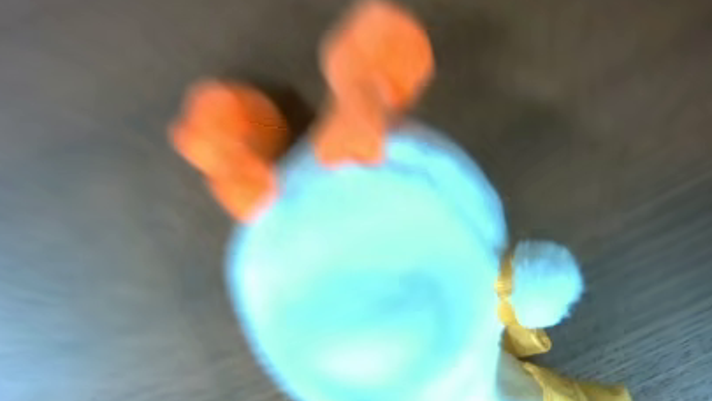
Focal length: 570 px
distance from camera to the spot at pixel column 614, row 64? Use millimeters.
Roughly 194 millimeters.

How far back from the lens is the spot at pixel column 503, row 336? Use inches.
The spot at pixel column 503, row 336 sits about 5.8 inches away.

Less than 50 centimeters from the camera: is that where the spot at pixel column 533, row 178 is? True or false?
True

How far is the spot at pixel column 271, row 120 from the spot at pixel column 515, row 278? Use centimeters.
Close to 9.0 centimeters.

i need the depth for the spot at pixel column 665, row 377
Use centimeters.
Estimated at 19.2 centimeters.

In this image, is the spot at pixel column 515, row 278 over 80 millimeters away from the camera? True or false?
True

